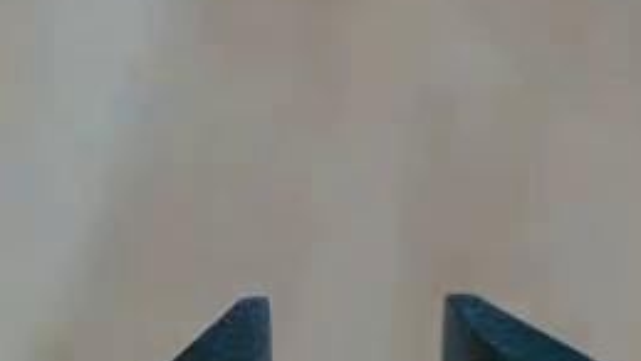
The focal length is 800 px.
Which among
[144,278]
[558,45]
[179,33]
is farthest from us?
[558,45]

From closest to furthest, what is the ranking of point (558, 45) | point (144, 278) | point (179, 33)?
point (144, 278), point (179, 33), point (558, 45)

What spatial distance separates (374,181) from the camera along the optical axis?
200mm

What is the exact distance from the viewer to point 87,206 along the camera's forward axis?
7.14 inches

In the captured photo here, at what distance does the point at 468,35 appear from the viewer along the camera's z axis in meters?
0.228

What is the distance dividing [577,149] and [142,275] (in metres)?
0.120

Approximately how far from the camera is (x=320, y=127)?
204 millimetres

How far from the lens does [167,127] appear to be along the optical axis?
195 mm

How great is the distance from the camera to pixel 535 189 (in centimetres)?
20.9

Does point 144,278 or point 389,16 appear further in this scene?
point 389,16

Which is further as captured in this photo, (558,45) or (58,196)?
(558,45)

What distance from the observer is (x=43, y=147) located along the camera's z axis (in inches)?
7.31

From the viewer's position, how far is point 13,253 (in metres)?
0.173

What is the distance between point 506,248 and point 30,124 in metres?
0.119

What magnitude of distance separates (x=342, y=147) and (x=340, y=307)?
4.2cm

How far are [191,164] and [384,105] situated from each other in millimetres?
54

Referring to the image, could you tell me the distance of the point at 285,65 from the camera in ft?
0.690

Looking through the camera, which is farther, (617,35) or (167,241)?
(617,35)

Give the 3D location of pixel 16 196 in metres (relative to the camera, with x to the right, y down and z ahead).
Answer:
(-0.070, 0.004, 0.179)

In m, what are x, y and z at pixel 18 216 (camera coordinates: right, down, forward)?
(-0.068, 0.008, 0.177)

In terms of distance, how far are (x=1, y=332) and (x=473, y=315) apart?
110mm

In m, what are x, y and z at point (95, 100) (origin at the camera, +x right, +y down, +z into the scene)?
(-0.055, -0.020, 0.194)

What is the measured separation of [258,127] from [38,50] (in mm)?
58
